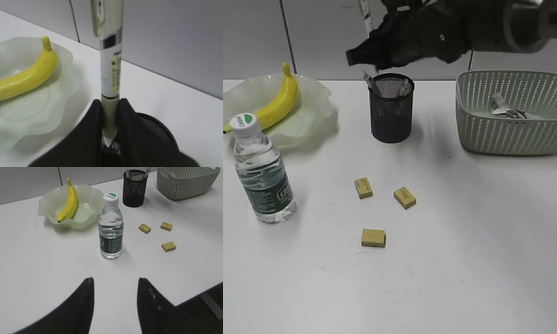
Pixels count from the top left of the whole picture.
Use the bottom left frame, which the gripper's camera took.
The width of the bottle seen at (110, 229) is 0.06 metres.
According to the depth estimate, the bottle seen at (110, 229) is 0.38 metres from the camera.
